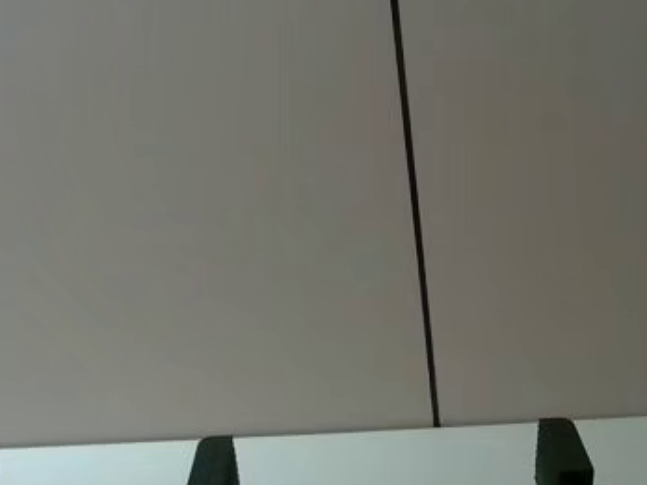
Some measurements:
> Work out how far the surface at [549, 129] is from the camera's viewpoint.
Its depth is about 410 millimetres.
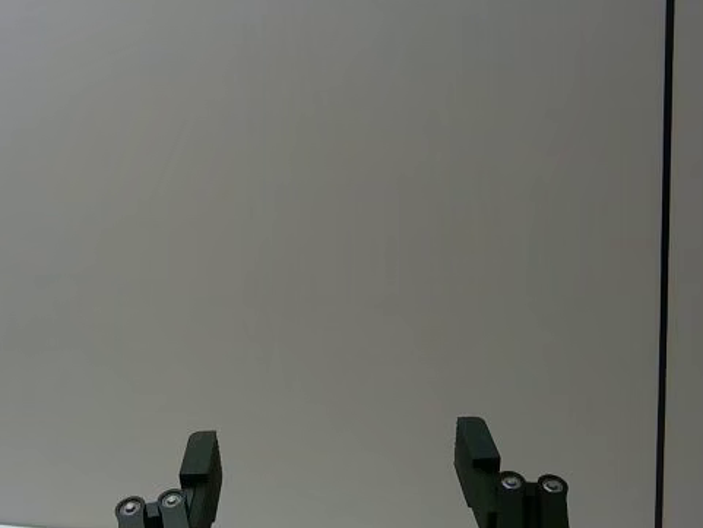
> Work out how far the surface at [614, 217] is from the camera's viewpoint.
Its depth is about 347 millimetres.
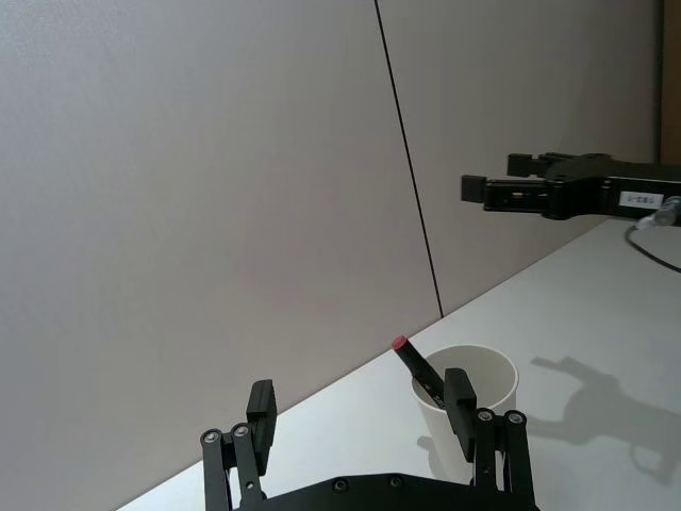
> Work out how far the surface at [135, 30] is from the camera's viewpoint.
Its depth is about 386 millimetres.
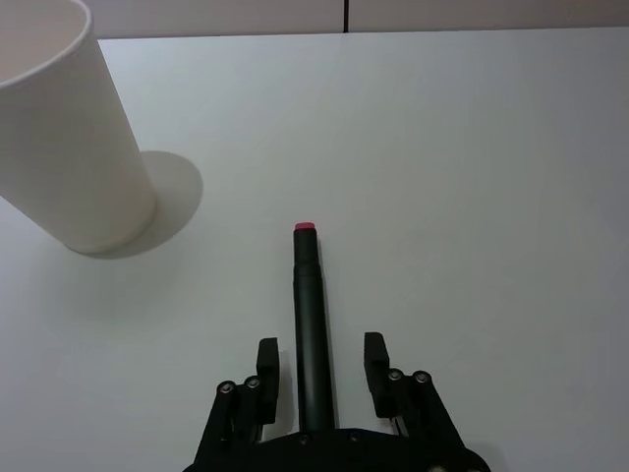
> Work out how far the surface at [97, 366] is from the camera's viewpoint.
Its depth is about 212 millimetres.
